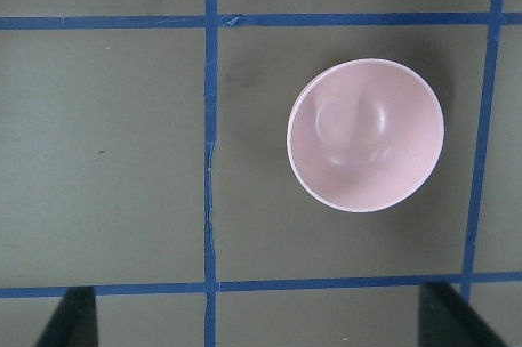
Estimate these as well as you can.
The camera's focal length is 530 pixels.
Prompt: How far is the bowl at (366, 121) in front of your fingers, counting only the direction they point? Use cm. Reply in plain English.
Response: Still 29.1 centimeters.

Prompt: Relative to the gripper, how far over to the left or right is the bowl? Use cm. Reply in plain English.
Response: Estimate: 11.3 centimeters to the right.

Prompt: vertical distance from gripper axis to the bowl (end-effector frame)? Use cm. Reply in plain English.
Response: I'd say 1.4 centimeters up.

